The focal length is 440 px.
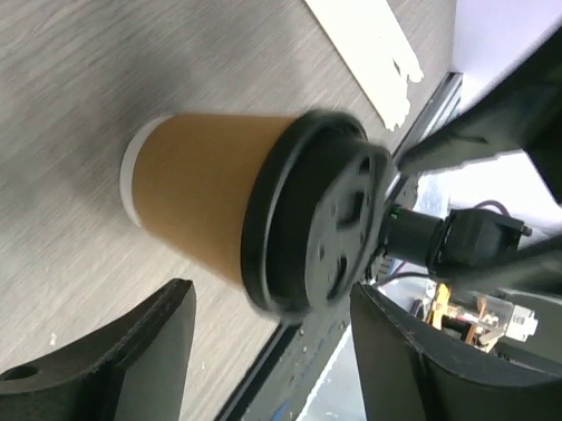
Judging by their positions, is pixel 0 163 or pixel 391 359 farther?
pixel 0 163

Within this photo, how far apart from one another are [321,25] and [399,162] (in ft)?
0.48

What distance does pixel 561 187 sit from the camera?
21.7cm

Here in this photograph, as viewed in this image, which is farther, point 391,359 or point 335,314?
point 335,314

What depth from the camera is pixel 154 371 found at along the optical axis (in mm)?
97

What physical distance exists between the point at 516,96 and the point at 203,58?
14.9 cm

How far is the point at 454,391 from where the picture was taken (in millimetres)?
60

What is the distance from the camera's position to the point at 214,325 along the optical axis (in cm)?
29.6

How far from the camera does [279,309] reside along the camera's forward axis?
0.519ft

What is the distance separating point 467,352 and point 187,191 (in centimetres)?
11.8

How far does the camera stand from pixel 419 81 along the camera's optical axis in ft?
1.74

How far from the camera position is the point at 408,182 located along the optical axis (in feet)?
1.86

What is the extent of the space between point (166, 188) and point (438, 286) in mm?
909

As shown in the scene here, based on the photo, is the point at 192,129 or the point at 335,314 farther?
the point at 335,314

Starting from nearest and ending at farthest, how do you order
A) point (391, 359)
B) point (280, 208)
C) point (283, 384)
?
point (391, 359) → point (280, 208) → point (283, 384)

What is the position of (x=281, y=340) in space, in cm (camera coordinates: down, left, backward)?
(12.4, 0.0, -41.1)

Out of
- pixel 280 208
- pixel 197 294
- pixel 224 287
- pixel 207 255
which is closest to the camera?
pixel 280 208

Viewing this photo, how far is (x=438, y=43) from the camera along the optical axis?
560 mm

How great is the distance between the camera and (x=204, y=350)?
0.960 ft

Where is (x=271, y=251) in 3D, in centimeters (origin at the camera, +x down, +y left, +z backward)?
(1.4, 0.3, -15.1)

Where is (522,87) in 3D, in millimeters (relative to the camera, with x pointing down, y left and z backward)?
(-53, -104, -190)

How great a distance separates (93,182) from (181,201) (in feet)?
0.15

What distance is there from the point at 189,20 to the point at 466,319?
87.5cm
